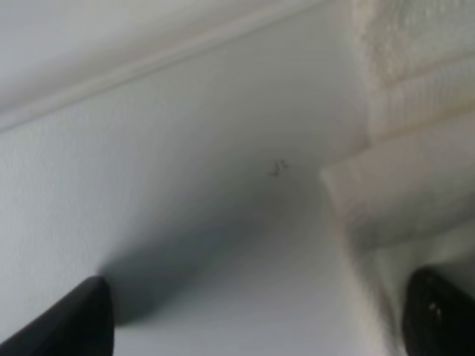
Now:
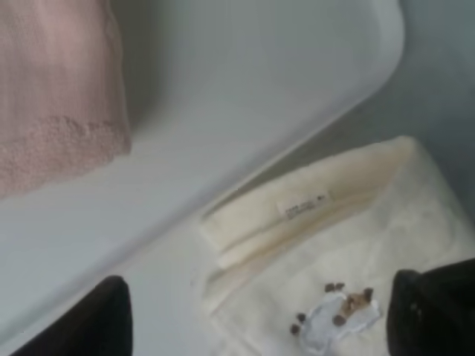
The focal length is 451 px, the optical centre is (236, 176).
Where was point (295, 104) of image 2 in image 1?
out of view
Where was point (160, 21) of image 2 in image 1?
out of view
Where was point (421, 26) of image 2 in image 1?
out of view
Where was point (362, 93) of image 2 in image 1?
out of view
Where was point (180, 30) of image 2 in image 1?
out of view
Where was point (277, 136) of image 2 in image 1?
out of view
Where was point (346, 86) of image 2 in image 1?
out of view
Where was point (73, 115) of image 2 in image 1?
out of view
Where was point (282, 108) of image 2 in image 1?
out of view
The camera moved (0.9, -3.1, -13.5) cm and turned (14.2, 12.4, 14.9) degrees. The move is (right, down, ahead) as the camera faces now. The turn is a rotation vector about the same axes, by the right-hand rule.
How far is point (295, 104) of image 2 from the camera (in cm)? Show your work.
Match in image 1: out of view, so can't triangulate
Depth ≈ 24.1 cm
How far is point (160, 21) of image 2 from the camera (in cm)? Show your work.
Match in image 1: out of view, so can't triangulate
Depth ≈ 21.4 cm
